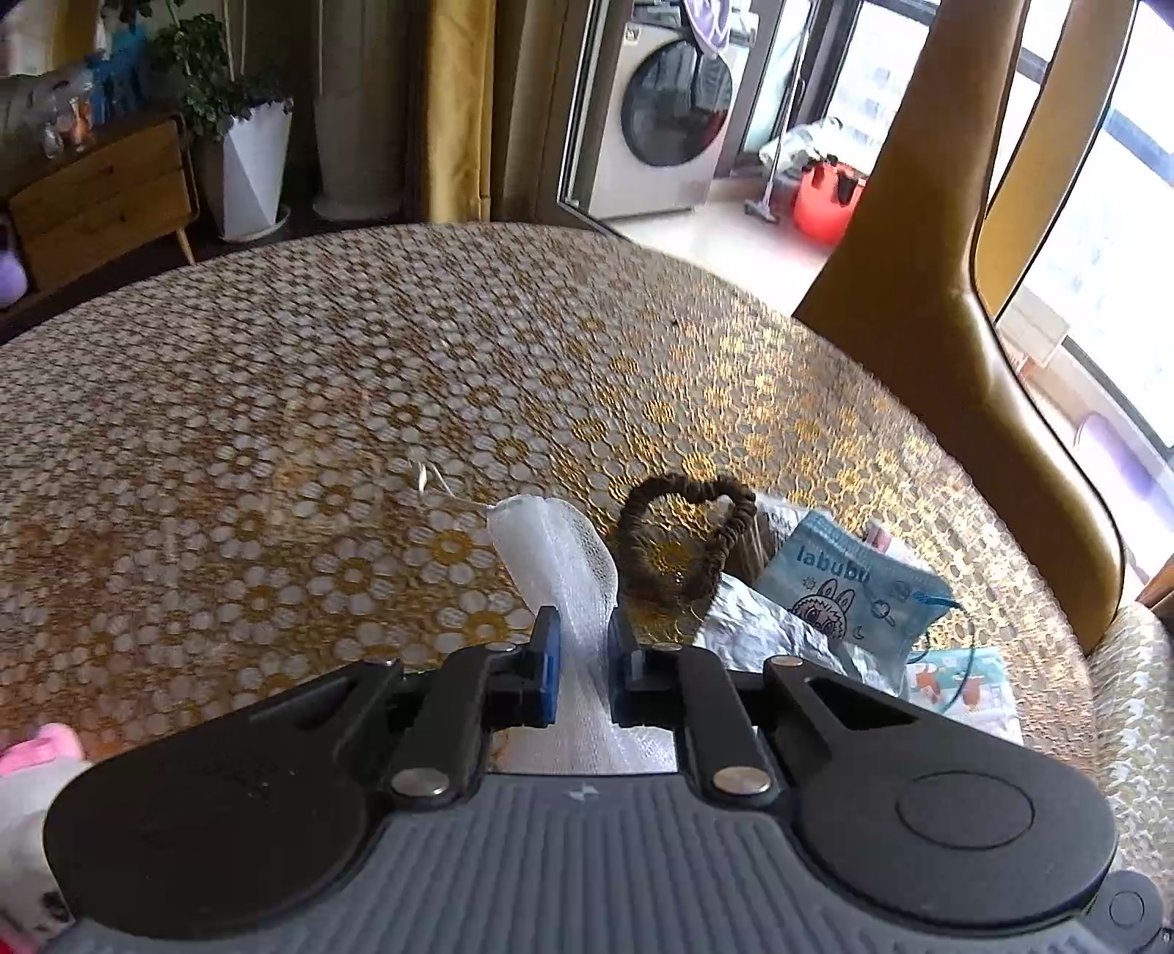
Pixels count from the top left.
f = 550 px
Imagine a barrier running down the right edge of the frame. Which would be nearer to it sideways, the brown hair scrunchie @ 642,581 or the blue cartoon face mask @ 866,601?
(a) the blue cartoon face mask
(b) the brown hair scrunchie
(a) the blue cartoon face mask
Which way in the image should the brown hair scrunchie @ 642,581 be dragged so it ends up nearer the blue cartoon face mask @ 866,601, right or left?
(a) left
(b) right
(b) right
